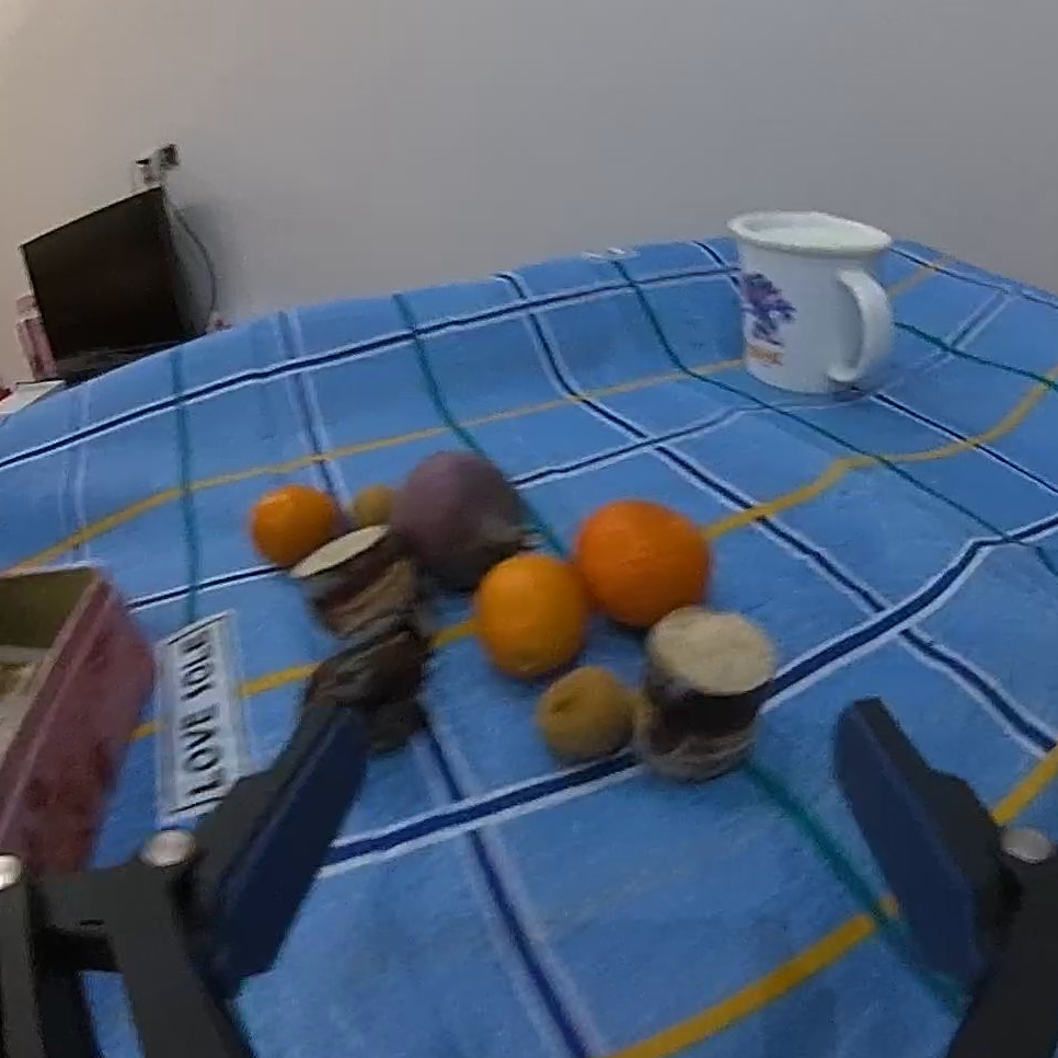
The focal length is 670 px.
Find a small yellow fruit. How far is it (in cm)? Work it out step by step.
Position in the image: (589, 705)
Edges: (542, 733), (632, 694)
Size in pixels = sqrt((632 - 542)^2 + (733 - 694)^2) = 98 px
Real size ≈ 2.7 cm
Distance from the camera = focal length * real size / size in pixels = 670 * 2.7 / 98 = 18.5 cm
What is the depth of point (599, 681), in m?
0.185
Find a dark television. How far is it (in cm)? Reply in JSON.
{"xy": [108, 285], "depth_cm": 144.3}
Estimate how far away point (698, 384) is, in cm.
39.9
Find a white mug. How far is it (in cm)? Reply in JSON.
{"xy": [814, 310], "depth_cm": 35.4}
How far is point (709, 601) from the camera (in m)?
0.237
